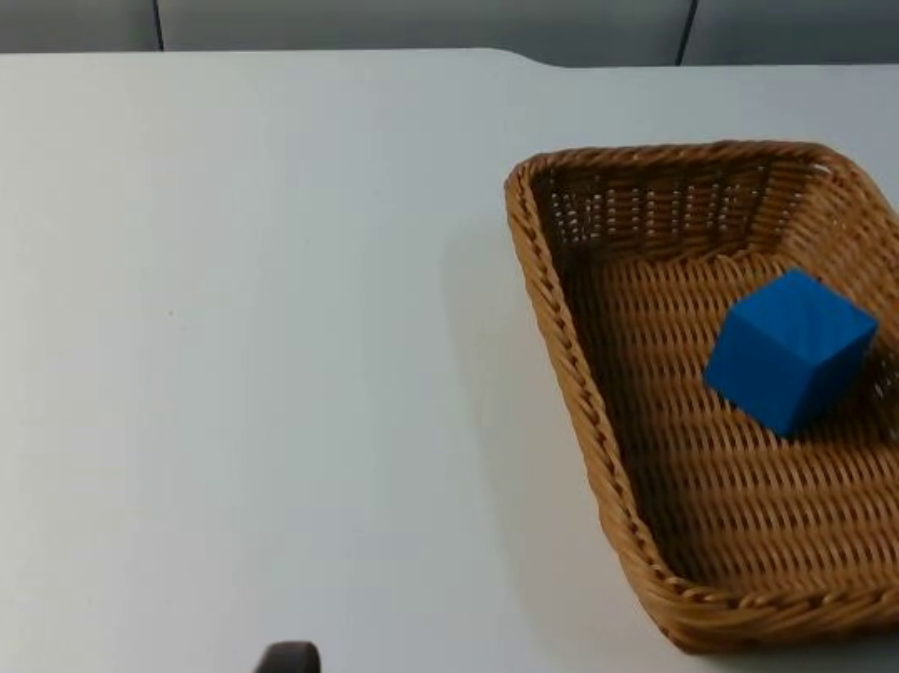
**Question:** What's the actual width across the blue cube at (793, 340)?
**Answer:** 7.1 cm

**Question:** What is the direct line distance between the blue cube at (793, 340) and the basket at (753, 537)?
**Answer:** 9.2 cm

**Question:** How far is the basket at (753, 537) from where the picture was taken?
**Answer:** 46.2 cm

